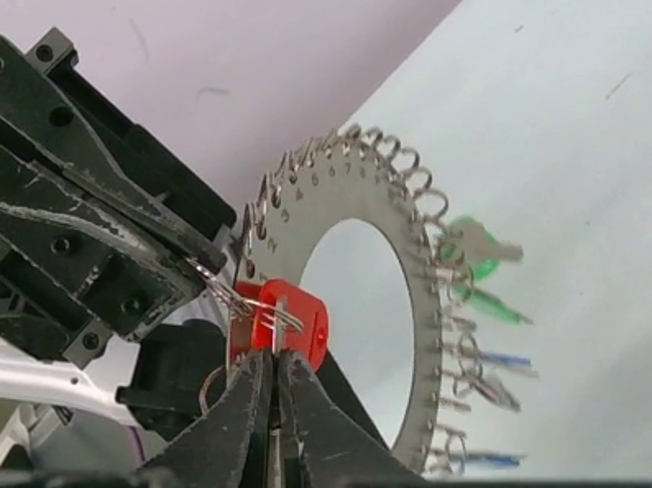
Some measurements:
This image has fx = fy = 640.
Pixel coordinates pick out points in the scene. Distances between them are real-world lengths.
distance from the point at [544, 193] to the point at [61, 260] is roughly 0.406 meters
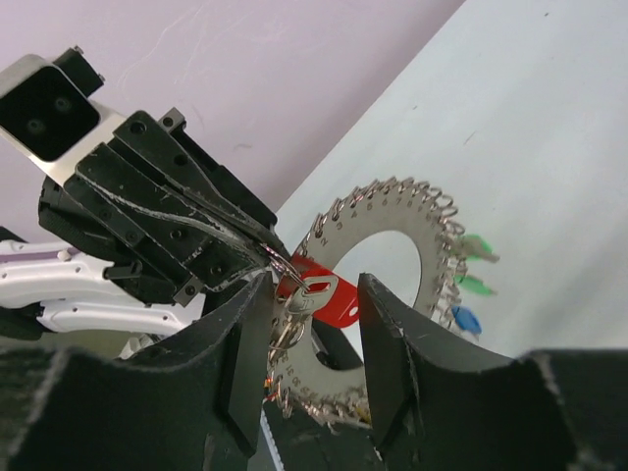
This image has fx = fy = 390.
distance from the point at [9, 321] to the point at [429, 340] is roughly 0.530 meters
